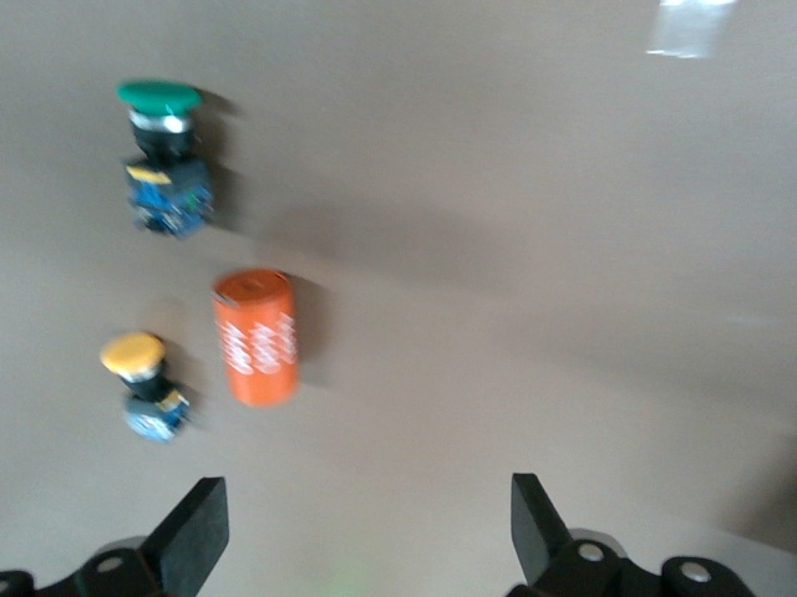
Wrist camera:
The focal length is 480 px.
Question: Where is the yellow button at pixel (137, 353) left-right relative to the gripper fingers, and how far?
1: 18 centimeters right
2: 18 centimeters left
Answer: 2

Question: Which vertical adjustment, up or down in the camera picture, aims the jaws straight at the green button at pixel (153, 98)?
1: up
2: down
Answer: 1

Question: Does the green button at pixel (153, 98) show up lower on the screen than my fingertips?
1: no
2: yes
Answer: 1

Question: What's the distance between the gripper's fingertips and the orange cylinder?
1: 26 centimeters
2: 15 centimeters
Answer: 2

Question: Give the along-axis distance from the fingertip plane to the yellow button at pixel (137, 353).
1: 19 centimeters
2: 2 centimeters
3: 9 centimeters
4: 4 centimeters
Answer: 1

